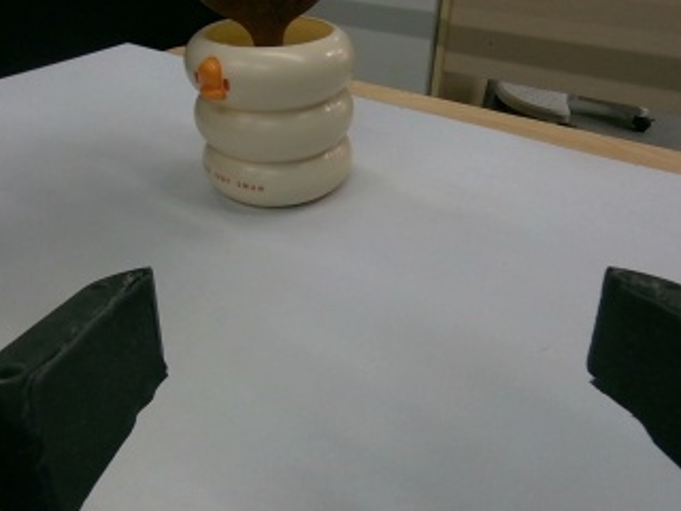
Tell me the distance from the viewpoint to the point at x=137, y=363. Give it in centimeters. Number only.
7.8
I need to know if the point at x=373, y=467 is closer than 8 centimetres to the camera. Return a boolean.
False
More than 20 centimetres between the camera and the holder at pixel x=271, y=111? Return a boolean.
True
